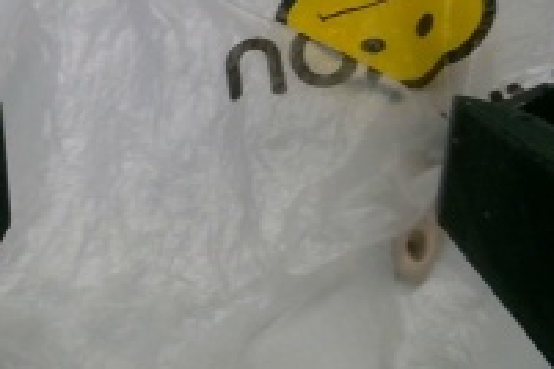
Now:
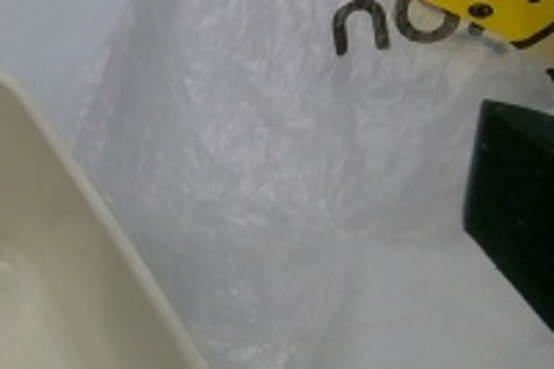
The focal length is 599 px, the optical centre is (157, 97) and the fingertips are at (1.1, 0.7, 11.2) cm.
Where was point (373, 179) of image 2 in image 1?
[269, 243]
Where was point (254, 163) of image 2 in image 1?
[139, 230]
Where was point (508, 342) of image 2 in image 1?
out of view
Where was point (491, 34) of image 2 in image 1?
[389, 79]
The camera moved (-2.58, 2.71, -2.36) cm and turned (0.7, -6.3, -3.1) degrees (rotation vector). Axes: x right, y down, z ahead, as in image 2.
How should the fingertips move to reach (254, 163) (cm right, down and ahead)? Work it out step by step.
In image 1: (139, 230)
Lens distortion: small
Without the rotation = (139, 230) rotated by (-0.7, 6.3, 3.1) degrees = (198, 239)
Disparity in y = 239 - 163 = 76 px
Pixels from centre = 239 - 97 = 142 px
Depth = (focal length × move down - pixels from centre × move ahead) / disparity = (599 × 2.71 - 142 × (-2.36)) / 76 = (1623.29 - (-335.12)) / 76 = 1958.41 / 76 = 25.8 cm
Right of the camera = (x - centre x) × depth / focal length = (254 - 157) × 25.8 / 599 = 4.2 cm
Down from the camera = (y - centre y) × depth / focal length = (163 - 97) × 25.8 / 599 = 2.8 cm
Offset = (right, down, depth) - fingertips = (4.2, 2.8, 25.8) - (1.1, 0.7, 11.2) = (3.1, 2.1, 14.6) cm
Between the fingers? no
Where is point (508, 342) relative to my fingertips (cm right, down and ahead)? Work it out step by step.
In image 1: out of view, so can't triangulate
Estimated depth ≈ 20.8 cm
Right of the camera = (x - centre x) × depth / focal length = (508 - 157) × 20.8 / 599 = 12.2 cm
Down from the camera = (y - centre y) × depth / focal length = (342 - 97) × 20.8 / 599 = 8.5 cm
Offset = (right, down, depth) - fingertips = (12.2, 8.5, 20.8) - (1.1, 0.7, 11.2) = (11.1, 7.8, 9.6) cm
Between the fingers? no
